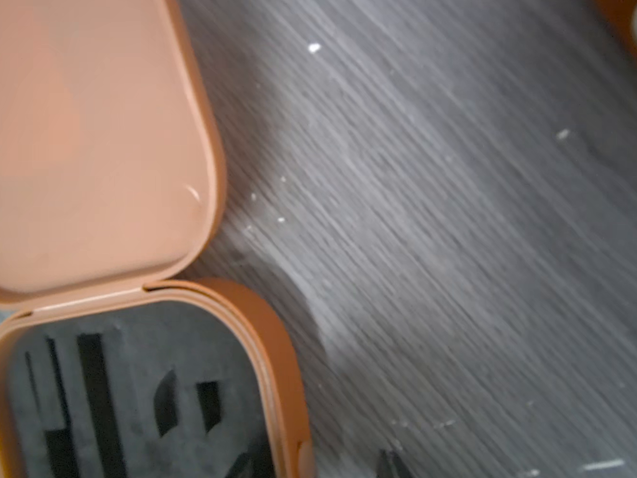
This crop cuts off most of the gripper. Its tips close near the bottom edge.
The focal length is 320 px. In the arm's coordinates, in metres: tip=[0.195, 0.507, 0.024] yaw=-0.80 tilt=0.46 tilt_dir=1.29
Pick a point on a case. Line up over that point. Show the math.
Case: pixel (54, 166)
Going straight down, the gripper lands at: (335, 456)
Error right in the image ≈ -0.074 m
Error up in the image ≈ 0.079 m
Image right, in the arm's axes = (cos(yaw), sin(yaw)) = (cos(-0.80), sin(-0.80)) = (0.697, -0.717)
Image up, in the arm's axes = (-sin(yaw), cos(yaw)) = (0.717, 0.697)
Move = error right * image right + error up * image up = -0.074 * (0.697, -0.717) + 0.079 * (0.717, 0.697) = (0.005, 0.108) m
New position = tip + move = (0.195, 0.507) + (0.005, 0.108) = (0.200, 0.615) m
Distance to move = sqrt(0.005^2 + 0.108^2) = 0.108 m
Already lined up (within 0.02 m)? 0.108 >= 0.02, so no
